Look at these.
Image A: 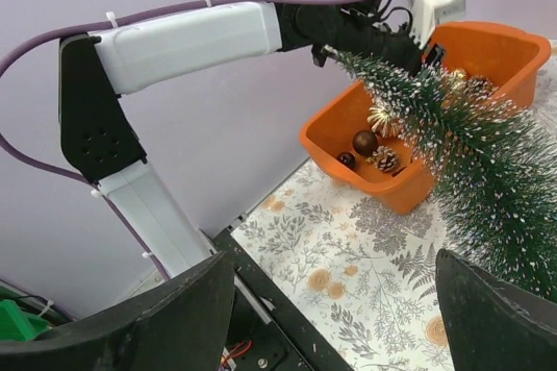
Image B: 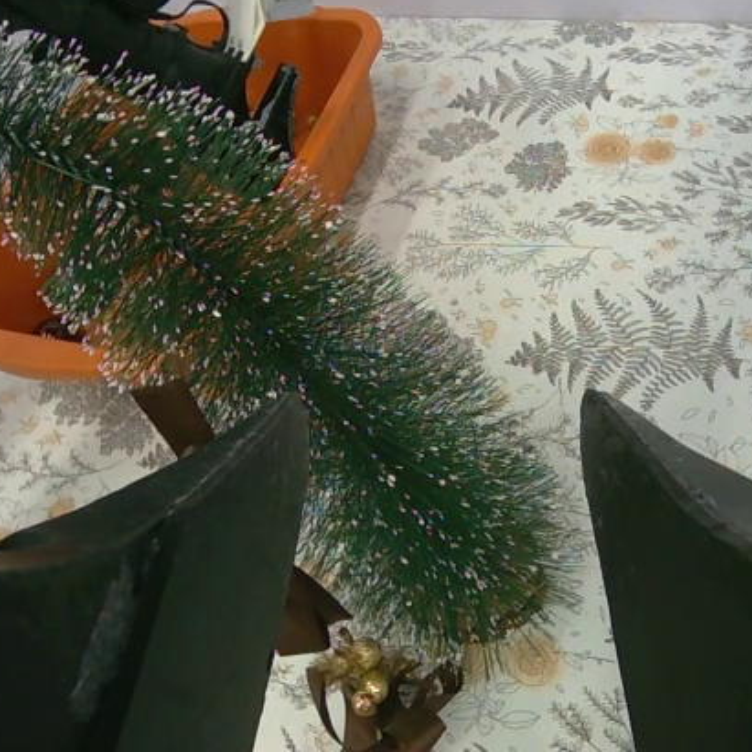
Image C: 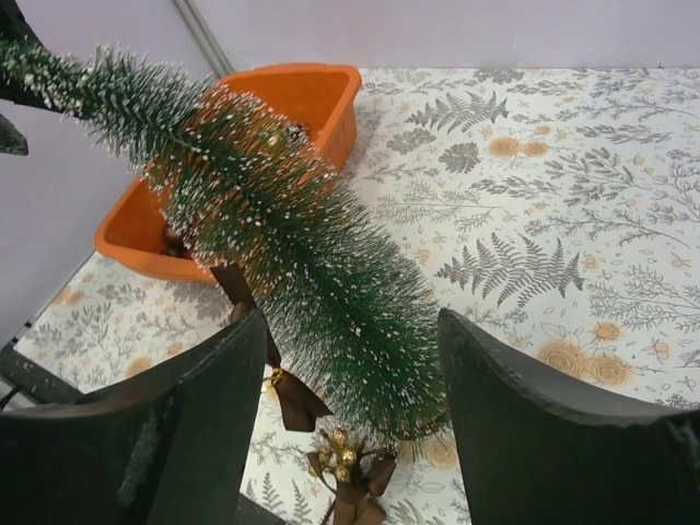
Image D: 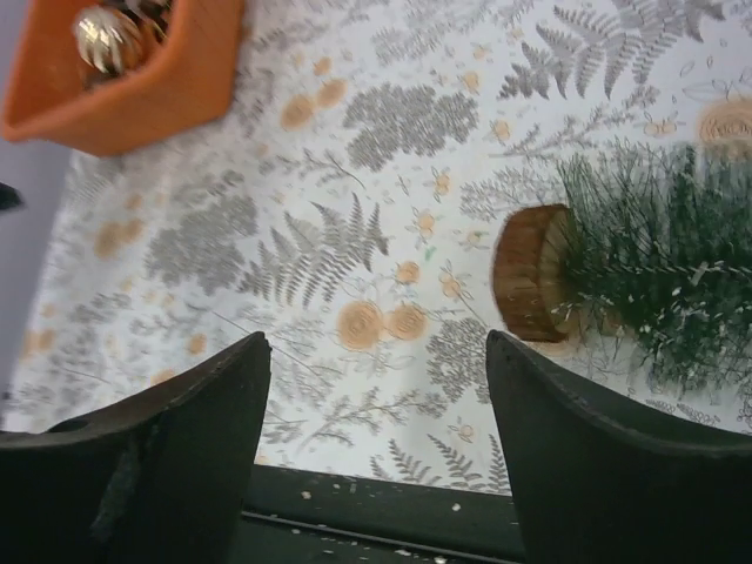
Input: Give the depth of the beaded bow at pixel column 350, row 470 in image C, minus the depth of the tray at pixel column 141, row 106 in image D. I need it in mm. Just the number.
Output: -123
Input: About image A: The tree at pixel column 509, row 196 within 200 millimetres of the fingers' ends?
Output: yes
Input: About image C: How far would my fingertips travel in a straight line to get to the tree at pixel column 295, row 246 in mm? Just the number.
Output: 85
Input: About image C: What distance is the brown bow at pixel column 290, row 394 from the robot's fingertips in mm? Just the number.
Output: 126
